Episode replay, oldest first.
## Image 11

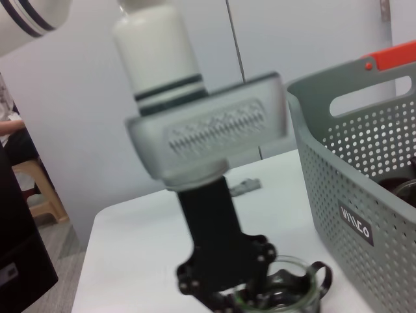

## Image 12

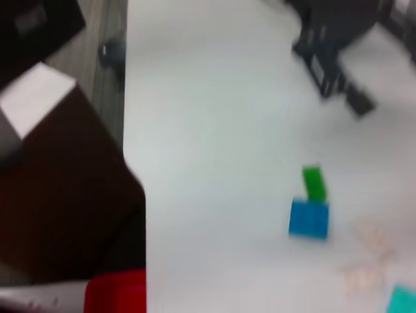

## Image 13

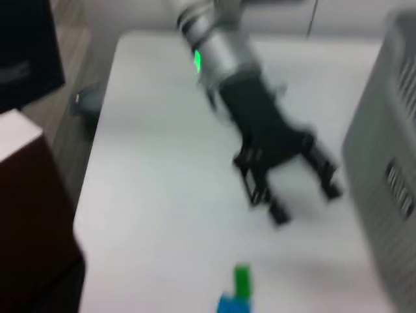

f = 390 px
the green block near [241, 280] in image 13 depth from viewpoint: 0.403 metres
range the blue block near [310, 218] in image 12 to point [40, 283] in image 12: 0.770 metres
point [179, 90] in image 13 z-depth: 0.597 metres
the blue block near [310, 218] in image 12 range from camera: 0.333 metres
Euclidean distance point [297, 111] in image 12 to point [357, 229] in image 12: 0.136 metres
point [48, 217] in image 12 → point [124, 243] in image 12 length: 0.310 metres
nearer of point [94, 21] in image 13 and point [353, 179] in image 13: Point [353, 179] in image 13
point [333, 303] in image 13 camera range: 0.393 metres
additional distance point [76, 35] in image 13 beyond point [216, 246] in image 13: 1.519 metres
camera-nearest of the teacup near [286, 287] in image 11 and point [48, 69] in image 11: The teacup near [286, 287] in image 11
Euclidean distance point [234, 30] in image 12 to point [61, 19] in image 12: 0.318 metres
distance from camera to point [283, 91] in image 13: 0.593 metres
